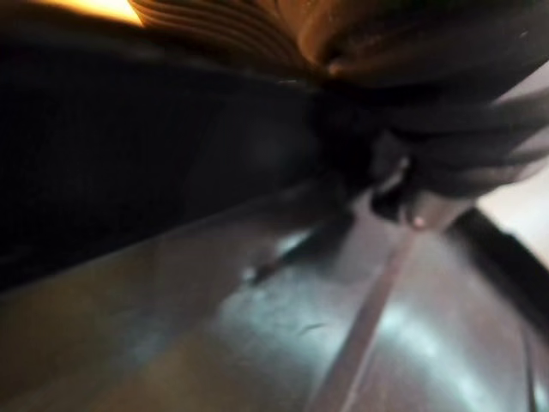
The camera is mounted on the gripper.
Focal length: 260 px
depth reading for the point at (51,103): 3 cm.
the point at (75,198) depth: 4 cm.
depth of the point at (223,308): 6 cm.
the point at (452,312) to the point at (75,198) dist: 14 cm.
